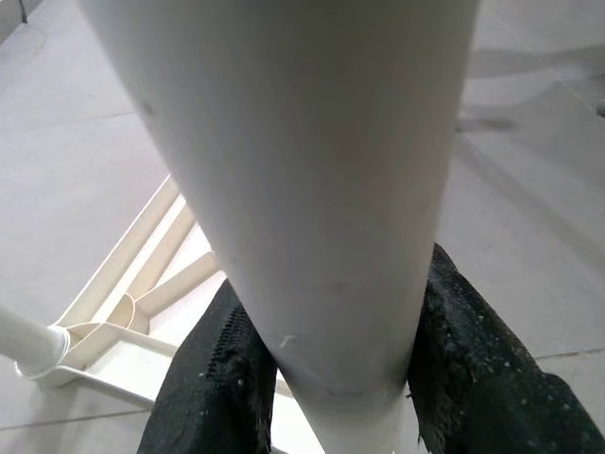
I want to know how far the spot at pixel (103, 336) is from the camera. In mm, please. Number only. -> 372
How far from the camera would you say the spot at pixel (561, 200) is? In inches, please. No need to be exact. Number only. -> 17
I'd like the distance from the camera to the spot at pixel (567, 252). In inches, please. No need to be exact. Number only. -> 15
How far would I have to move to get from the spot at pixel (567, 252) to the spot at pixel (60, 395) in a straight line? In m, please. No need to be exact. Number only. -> 0.53
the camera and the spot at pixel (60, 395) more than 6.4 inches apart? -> Yes
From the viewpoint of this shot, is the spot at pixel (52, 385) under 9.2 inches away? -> No
